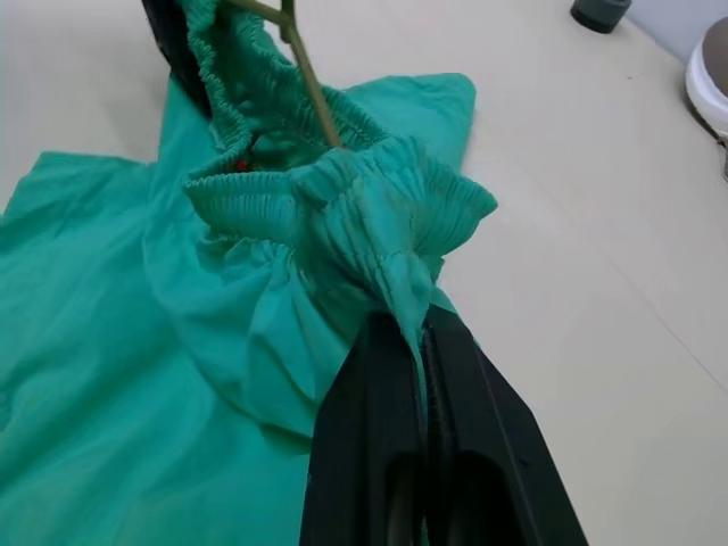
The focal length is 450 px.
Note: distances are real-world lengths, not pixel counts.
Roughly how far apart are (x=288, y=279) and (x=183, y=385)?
7.6 cm

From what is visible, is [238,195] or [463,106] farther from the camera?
[463,106]

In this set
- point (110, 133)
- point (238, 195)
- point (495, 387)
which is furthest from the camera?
point (110, 133)

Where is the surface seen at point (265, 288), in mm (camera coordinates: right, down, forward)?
(-33, 5, 161)

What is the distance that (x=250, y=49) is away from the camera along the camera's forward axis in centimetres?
20.0

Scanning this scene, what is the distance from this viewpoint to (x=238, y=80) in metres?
0.21

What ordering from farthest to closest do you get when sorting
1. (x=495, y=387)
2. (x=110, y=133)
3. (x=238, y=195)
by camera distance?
(x=110, y=133), (x=238, y=195), (x=495, y=387)

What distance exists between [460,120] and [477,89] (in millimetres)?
73

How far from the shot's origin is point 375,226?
0.273ft

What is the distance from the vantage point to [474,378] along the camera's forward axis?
0.07m

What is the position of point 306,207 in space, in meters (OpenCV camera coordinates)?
(-0.011, -0.014, 0.097)

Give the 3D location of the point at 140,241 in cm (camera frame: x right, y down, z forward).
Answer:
(-10.3, -1.5, 21.2)

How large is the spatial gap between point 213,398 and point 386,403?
0.13 m

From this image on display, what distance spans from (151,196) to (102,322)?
2.82 inches

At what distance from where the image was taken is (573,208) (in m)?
0.36

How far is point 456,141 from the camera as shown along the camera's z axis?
0.35 meters

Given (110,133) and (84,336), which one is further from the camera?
(110,133)

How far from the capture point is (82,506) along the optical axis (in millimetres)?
150

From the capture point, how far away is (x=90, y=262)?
20.6cm

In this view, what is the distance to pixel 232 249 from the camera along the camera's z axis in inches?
7.41

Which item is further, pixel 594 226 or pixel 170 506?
pixel 594 226

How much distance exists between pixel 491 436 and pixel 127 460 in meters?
0.15

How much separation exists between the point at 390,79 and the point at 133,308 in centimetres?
27.8
